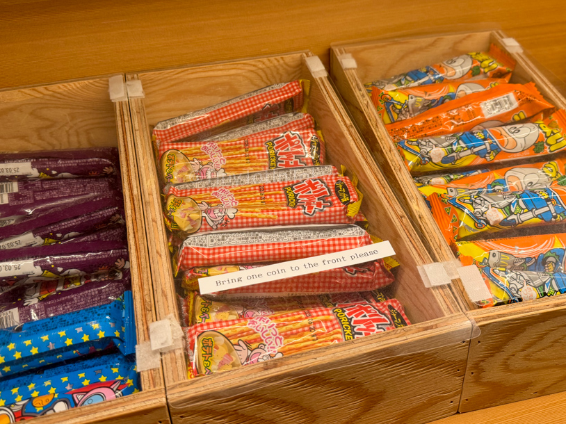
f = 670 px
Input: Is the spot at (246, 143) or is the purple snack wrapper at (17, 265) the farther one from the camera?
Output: It's the spot at (246, 143).
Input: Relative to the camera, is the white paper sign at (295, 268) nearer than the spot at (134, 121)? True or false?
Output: true
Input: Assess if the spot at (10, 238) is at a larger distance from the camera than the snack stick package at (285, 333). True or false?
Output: true
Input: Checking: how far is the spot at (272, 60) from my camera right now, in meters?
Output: I'd estimate 0.655 meters.
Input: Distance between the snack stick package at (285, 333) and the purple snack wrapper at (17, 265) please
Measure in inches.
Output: My estimate is 8.5 inches.
